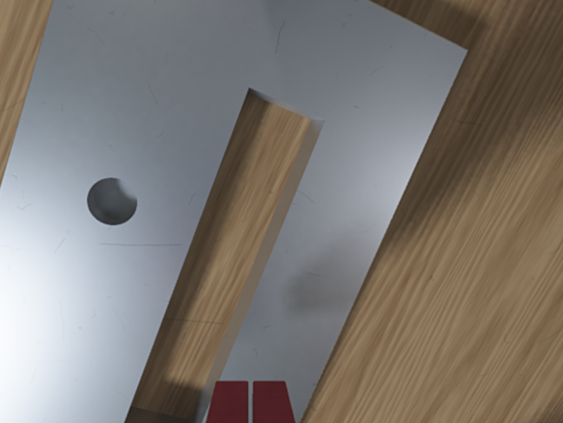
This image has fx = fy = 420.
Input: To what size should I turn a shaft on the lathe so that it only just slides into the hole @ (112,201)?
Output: Around 1.4 cm.
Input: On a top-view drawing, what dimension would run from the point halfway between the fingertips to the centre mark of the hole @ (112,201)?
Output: Around 6.1 cm.
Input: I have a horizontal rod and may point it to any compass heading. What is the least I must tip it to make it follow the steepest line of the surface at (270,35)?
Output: Around 0 deg.
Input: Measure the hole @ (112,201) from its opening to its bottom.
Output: Around 0.8 cm.
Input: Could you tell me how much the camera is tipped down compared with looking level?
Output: Around 73 deg.
